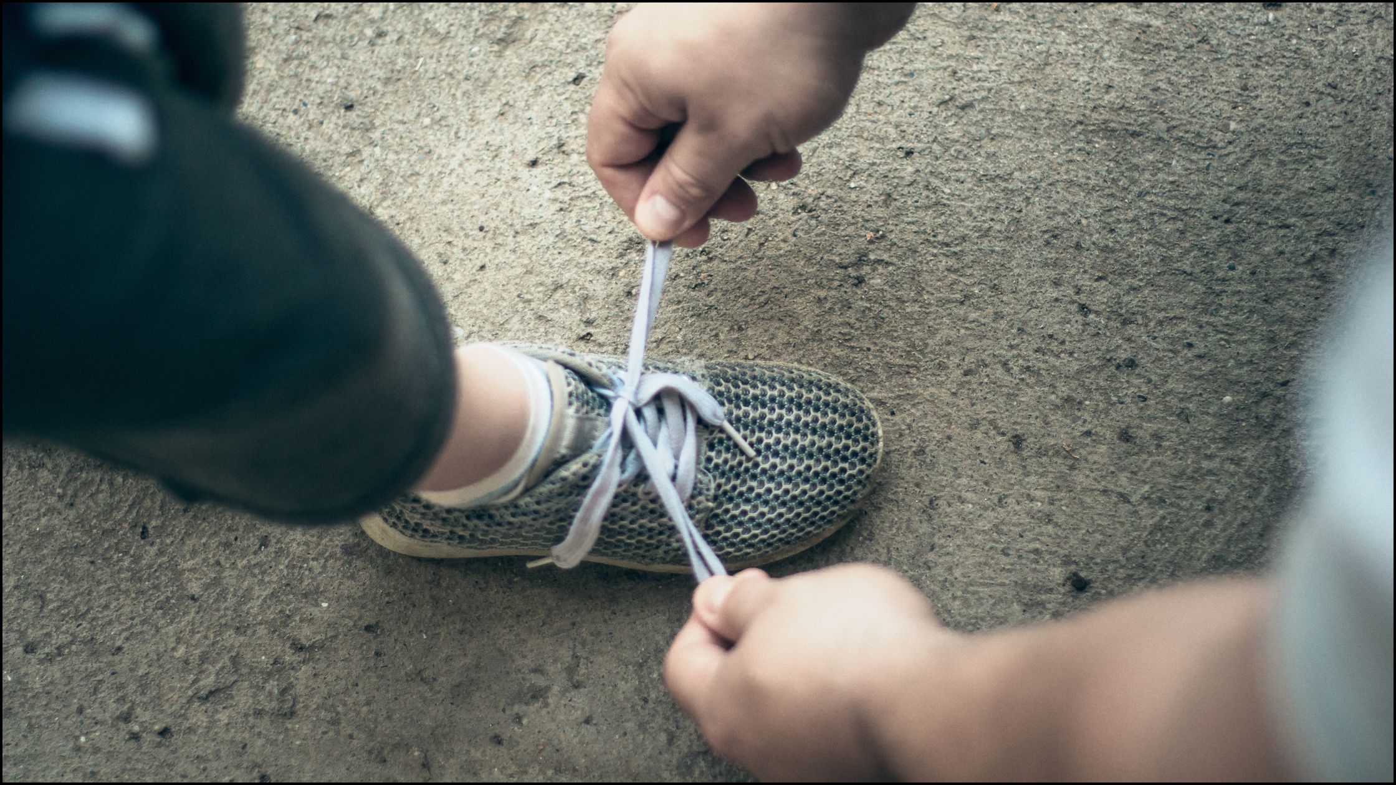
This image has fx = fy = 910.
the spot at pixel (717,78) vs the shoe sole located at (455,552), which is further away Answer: the shoe sole located at (455,552)
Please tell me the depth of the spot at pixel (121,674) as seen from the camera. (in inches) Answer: approx. 18.3 in
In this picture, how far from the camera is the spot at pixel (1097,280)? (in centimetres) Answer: approx. 48.9 cm
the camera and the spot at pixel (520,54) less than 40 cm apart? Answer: no
